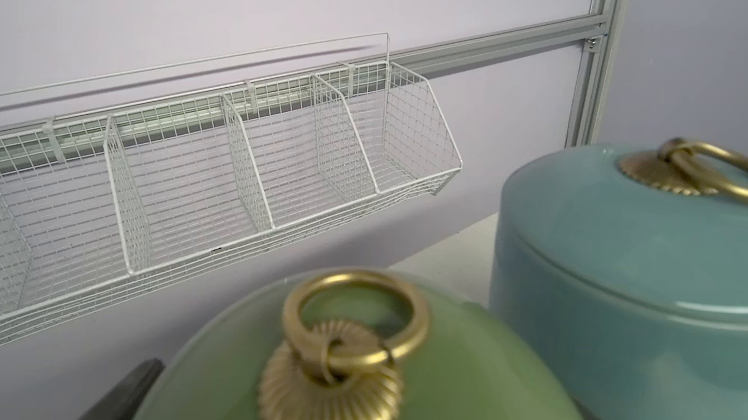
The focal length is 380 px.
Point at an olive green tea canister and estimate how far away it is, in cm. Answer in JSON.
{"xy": [354, 388], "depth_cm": 5.5}
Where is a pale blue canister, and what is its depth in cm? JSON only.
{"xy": [676, 284], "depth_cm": 8.0}
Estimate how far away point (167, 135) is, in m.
0.419
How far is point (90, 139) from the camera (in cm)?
37.5
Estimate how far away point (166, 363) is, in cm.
53.2
